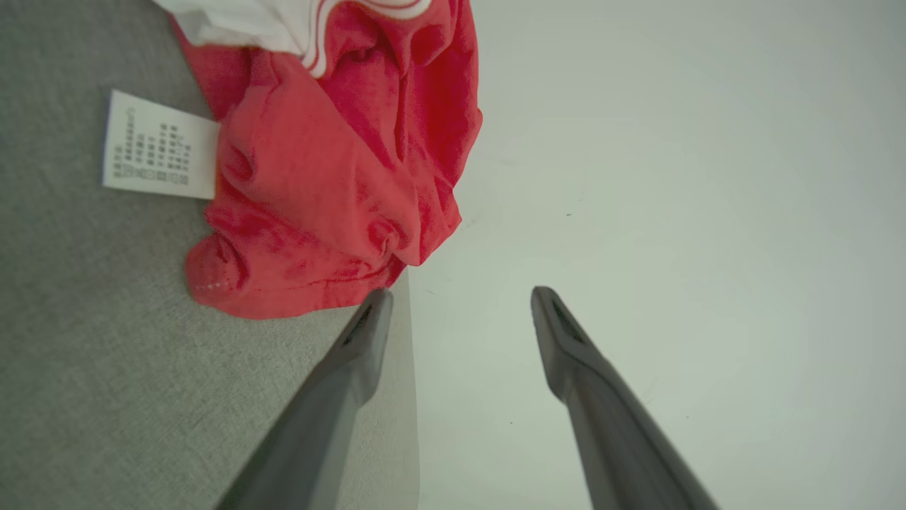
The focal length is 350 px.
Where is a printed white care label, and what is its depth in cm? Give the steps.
Location: (159, 146)
Edge pixels: (106, 138), (215, 151)
Apparent size = √((215 − 106)² + (151 − 138)²) = 110 px
True size ≈ 3.2 cm
Distance from the camera = focal length × true size ÷ apparent size = 350 × 3.2 ÷ 110 = 10.2 cm
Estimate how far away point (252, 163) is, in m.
0.11
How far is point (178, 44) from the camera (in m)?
0.10
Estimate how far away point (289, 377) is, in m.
0.17
